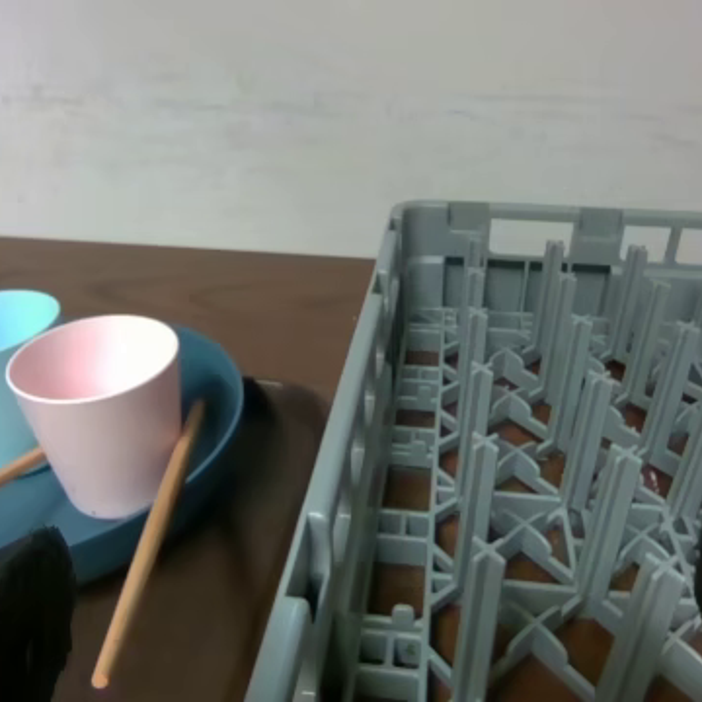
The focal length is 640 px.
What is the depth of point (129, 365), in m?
0.33
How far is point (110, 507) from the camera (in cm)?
31.2
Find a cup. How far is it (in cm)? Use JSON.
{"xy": [96, 371], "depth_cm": 32.8}
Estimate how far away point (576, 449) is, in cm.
30.6
